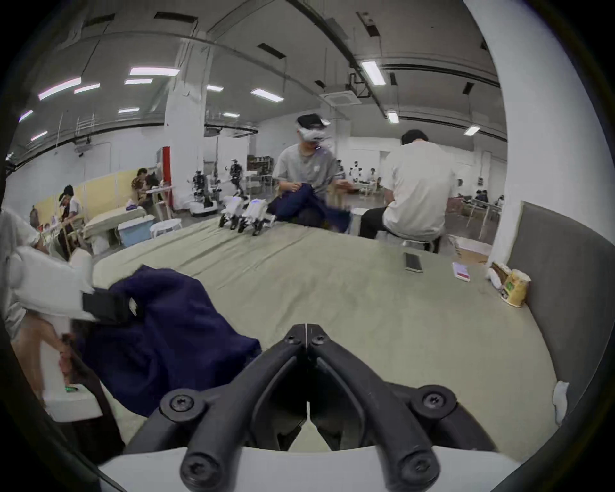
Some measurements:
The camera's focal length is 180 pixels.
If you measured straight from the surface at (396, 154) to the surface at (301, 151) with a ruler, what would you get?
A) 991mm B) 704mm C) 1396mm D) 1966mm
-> B) 704mm
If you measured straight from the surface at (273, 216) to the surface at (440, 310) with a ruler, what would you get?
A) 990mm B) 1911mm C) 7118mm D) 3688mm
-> A) 990mm
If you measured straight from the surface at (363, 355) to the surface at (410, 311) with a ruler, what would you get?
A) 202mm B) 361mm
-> A) 202mm
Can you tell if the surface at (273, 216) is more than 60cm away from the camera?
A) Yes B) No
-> A) Yes
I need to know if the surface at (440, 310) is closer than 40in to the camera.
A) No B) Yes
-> B) Yes
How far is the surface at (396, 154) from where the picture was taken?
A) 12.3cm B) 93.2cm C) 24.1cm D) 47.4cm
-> B) 93.2cm
